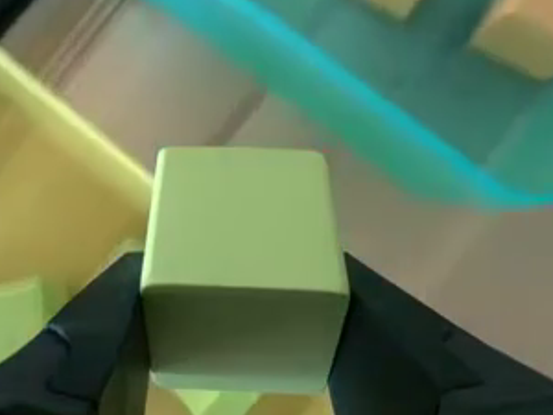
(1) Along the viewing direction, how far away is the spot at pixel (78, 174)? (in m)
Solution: About 0.209 meters from the camera.
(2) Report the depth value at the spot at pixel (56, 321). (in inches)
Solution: 2.9 inches, roughly.
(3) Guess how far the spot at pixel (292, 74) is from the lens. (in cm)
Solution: That's 18.4 centimeters.
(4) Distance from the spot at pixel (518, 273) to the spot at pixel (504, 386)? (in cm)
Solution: About 15.9 centimeters.
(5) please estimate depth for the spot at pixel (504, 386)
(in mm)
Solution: 70 millimeters, roughly.
